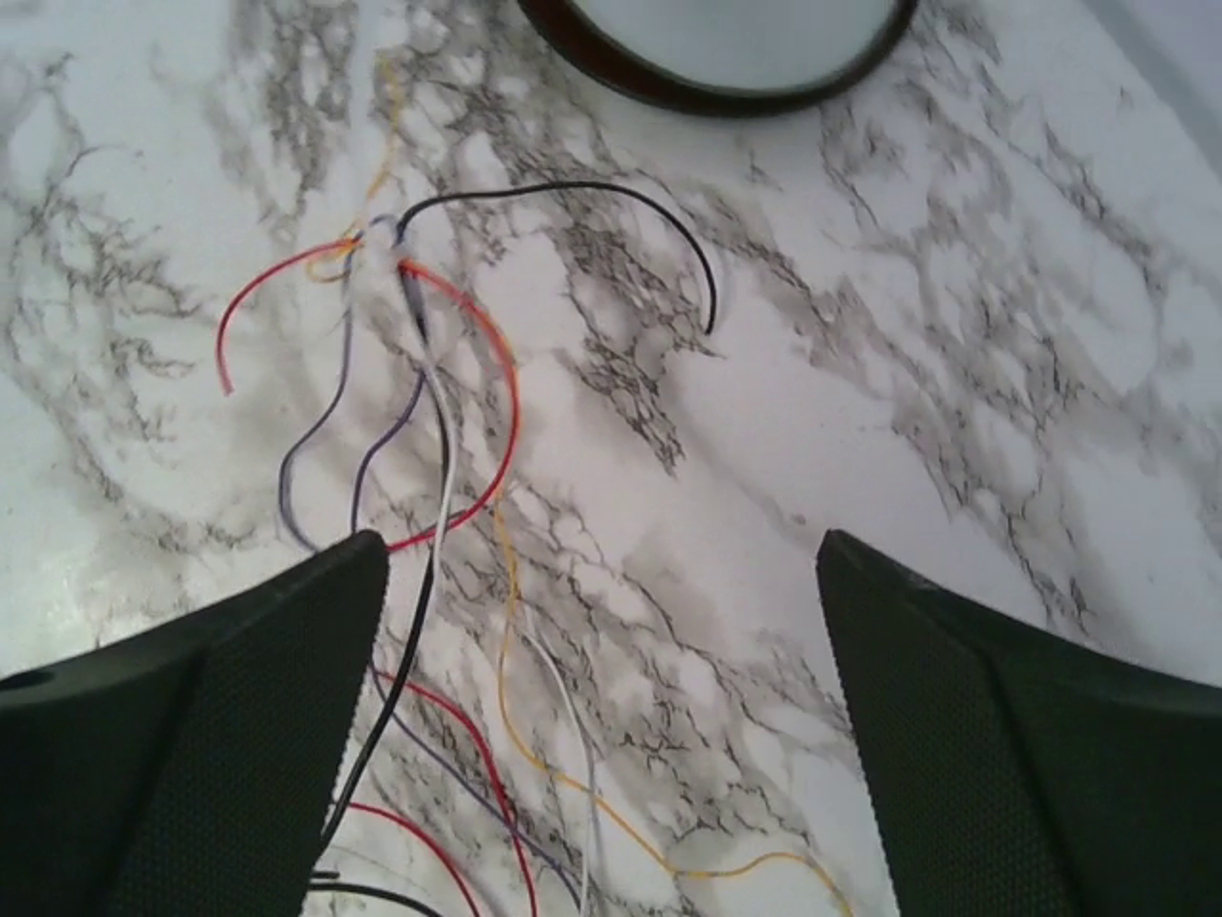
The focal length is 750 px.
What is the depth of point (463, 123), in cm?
34.9
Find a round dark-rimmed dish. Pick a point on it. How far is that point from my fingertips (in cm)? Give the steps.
Where the fingertips would meet: at (586, 553), depth ~ 14.9 cm
Round dark-rimmed dish: at (716, 86), depth ~ 33.4 cm
Ahead = object depth - fingertip depth = 33.4 - 14.9 = 18.5 cm
Right of the fingertips ~ 5.1 cm
Down from the fingertips ~ -18.6 cm
Straight-line distance = sqrt(ahead**2 + right**2 + down**2) = sqrt(18.5**2 + 5.1**2 + (-18.6)**2) = 26.7 cm
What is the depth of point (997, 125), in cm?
36.9
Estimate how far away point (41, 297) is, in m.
0.315
